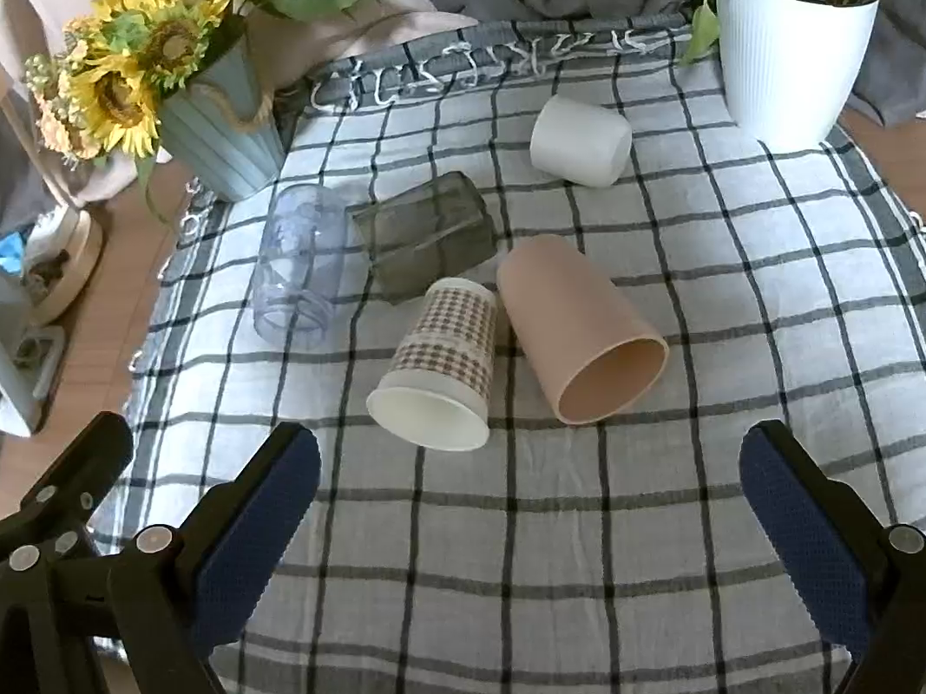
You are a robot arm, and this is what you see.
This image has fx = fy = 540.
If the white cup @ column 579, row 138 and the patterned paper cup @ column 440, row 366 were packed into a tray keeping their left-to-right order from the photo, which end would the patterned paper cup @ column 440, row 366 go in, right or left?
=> left
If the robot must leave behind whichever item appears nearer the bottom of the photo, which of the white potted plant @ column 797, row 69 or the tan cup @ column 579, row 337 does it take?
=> the white potted plant
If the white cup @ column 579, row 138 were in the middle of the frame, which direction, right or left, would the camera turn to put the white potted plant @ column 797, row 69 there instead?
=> right
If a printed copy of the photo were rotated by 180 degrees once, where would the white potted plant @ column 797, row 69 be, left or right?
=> left
